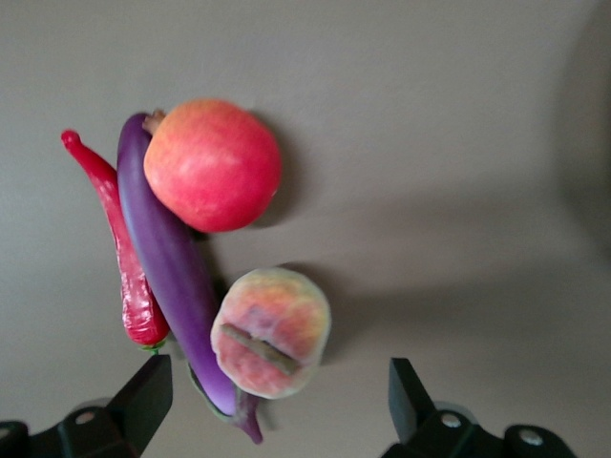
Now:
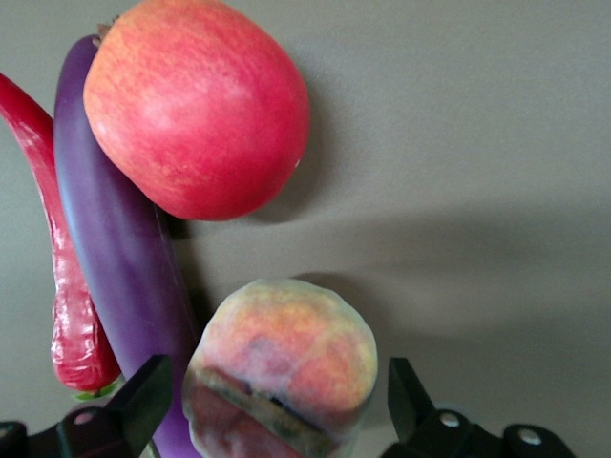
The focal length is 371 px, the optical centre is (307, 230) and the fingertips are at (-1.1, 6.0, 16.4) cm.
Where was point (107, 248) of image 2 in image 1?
[158, 252]
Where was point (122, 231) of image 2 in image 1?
[166, 240]
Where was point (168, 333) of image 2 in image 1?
[199, 303]
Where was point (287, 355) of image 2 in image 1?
[270, 316]
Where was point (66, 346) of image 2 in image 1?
[132, 316]
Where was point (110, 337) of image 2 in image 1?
[162, 308]
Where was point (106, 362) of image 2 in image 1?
[160, 324]
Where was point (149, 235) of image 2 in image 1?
[183, 241]
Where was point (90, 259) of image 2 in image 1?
[147, 259]
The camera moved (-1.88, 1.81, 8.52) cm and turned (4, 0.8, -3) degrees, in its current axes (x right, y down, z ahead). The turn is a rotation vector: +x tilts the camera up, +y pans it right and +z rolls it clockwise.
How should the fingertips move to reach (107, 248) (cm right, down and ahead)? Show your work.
Match in image 1: (158, 252)
Lens distortion: small
Without the rotation = (158, 252) rotated by (-4, -0.8, 3) degrees = (149, 270)
Disparity in x = 149 - 107 = 42 px
Pixels from centre = 149 - 307 = -158 px
Depth = (focal length × move right - pixels from centre × move ahead) / disparity = (371 × (-1.88) - (-158) × 8.52) / 42 = (-697.48 - (-1346.16)) / 42 = 648.68 / 42 = 15.4 cm
Right of the camera ≈ -8.4 cm
Down from the camera ≈ 0.8 cm
Offset = (right, down, depth) - fingertips = (-8.4, 0.8, 15.4) - (-1.1, 6.0, 16.4) = (-7.3, -5.2, -1.0) cm
Would the fingertips close on that exact spot? no
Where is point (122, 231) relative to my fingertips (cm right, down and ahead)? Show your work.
Match in image 1: (166, 240)
Lens distortion: small
Without the rotation = (166, 240) rotated by (-4, -0.8, 3) degrees = (158, 259)
Disparity in x = 158 - 122 = 36 px
Pixels from centre = 158 - 307 = -149 px
Depth = (focal length × move right - pixels from centre × move ahead) / disparity = (371 × (-1.88) - (-149) × 8.52) / 36 = (-697.48 - (-1269.48)) / 36 = 572 / 36 = 15.9 cm
Right of the camera = (x - centre x) × depth / focal length = (122 - 307) × 15.9 / 371 = -7.9 cm
Down from the camera = (y - centre y) × depth / focal length = (231 - 230) × 15.9 / 371 = 0.0 cm
Offset = (right, down, depth) - fingertips = (-7.9, 0.0, 15.9) - (-1.1, 6.0, 16.4) = (-6.8, -6.0, -0.5) cm
Would the fingertips close on that exact spot? no
